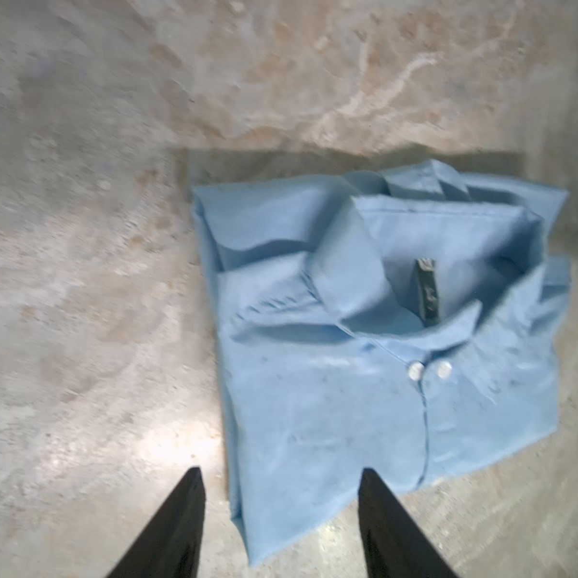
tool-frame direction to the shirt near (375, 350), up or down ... Down
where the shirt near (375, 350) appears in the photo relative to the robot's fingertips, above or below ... Above
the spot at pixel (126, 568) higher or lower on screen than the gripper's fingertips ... Lower
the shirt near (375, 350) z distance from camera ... 0.196m
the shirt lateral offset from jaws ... Right: 0.060m
